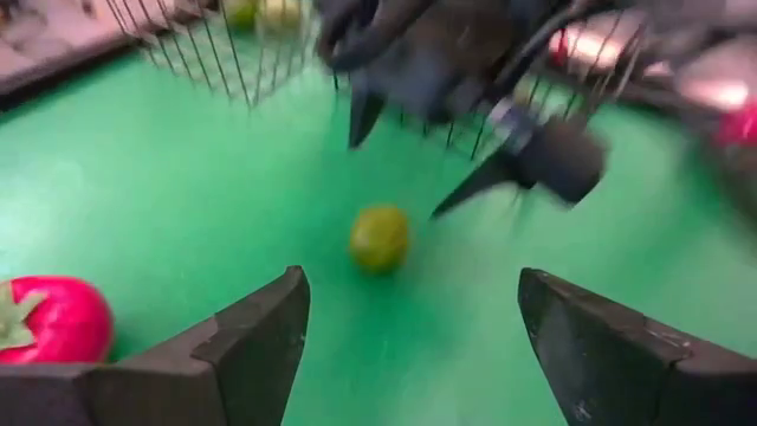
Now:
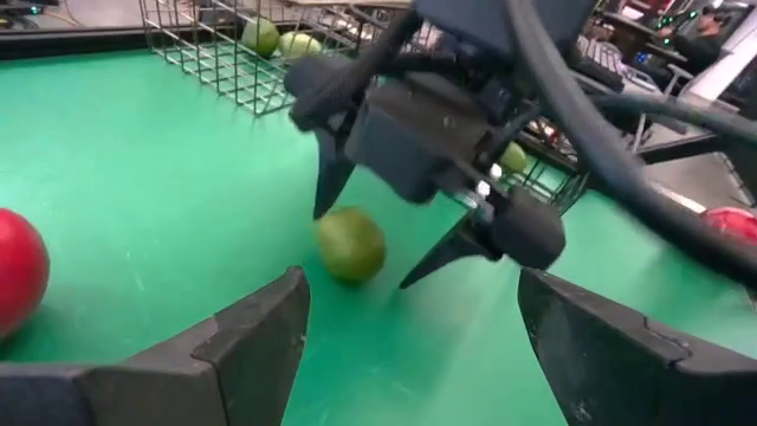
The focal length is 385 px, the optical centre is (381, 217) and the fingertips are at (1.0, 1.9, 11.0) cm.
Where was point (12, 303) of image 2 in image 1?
[96, 344]
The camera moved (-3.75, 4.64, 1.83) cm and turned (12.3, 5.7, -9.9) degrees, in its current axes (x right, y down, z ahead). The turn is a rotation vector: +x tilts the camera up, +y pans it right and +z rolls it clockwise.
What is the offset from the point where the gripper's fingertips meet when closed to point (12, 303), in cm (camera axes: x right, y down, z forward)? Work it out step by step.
Same point in image 1: (96, 344)
Lens distortion: small
With the camera's turn undone = (96, 344) rotated by (-12.3, -5.7, 9.9) degrees = (-29, 394)
Disparity in y = 394 − 303 = 91 px
Pixels from centre = 394 − 217 = 177 px
Depth = (focal length × move down − pixels from centre × move ahead) ÷ disparity = (385 × 4.64 − 177 × 1.83) ÷ 91 = (1786.4 − 323.91) ÷ 91 = 1462.49 ÷ 91 = 16.1 cm
Right of the camera ≈ -15.7 cm
Down from the camera ≈ 3.7 cm
Offset = (right, down, depth) − fingertips = (-15.7, 3.7, 16.1) − (1.0, 1.9, 11.0) = (-16.7, 1.8, 5.1) cm
Between the fingers? no
